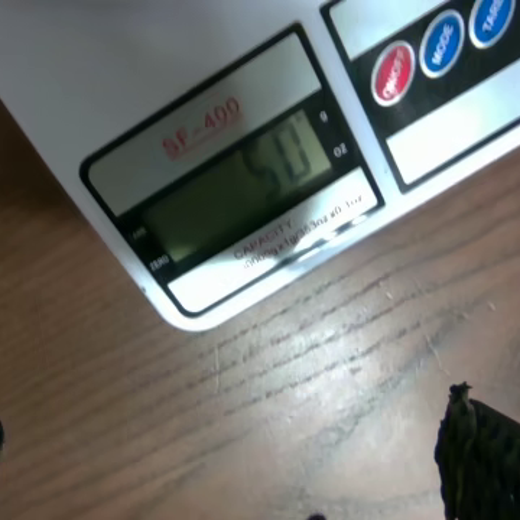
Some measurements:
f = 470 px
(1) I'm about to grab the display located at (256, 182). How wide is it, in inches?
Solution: 0.9 in.
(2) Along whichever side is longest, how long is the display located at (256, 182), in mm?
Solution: 52 mm.
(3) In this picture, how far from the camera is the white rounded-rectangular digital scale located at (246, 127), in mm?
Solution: 125 mm.
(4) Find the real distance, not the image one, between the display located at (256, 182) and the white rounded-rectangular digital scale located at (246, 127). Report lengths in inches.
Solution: 0.6 in.
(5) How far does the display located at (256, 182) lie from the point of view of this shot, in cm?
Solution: 13.0 cm.
